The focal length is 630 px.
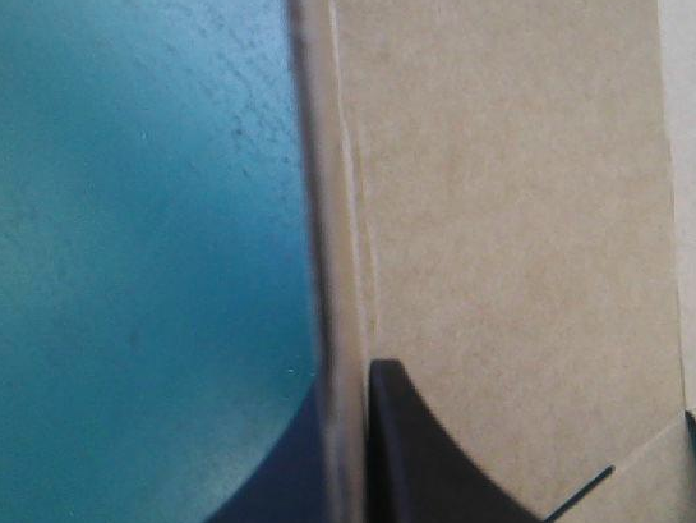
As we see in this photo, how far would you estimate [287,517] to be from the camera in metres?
0.071

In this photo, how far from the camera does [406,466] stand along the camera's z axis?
8.2cm

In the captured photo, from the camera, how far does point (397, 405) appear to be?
0.319 ft

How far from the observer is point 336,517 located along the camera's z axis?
7.2 cm

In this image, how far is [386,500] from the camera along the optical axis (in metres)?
0.083

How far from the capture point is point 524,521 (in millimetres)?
69

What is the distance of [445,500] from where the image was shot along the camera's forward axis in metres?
0.073
